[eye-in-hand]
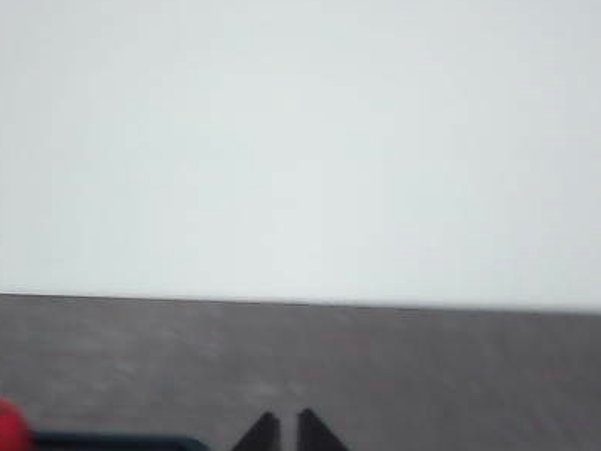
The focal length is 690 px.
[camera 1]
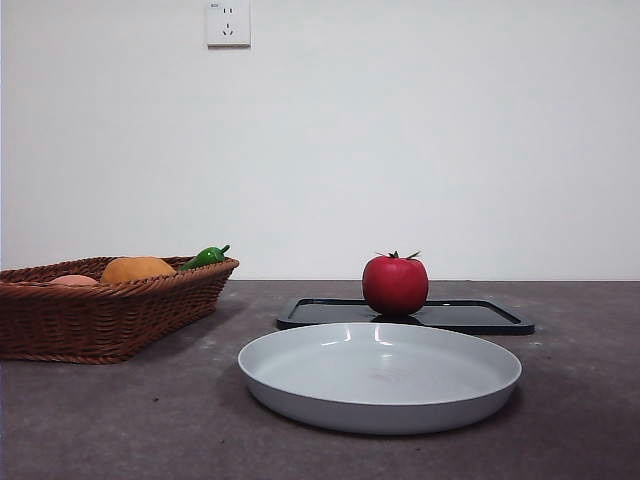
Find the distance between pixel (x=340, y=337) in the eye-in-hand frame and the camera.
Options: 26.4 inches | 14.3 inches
26.4 inches
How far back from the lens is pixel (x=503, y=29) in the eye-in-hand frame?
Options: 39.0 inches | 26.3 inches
26.3 inches
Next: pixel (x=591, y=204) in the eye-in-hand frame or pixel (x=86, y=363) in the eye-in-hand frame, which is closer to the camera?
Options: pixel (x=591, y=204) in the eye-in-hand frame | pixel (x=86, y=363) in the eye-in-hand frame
pixel (x=86, y=363) in the eye-in-hand frame
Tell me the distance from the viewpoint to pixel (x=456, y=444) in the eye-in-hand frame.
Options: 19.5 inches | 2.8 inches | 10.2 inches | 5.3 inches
19.5 inches
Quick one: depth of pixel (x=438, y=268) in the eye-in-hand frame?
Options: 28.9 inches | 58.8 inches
28.9 inches
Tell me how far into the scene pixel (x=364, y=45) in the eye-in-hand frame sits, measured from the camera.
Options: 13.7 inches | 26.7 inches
26.7 inches
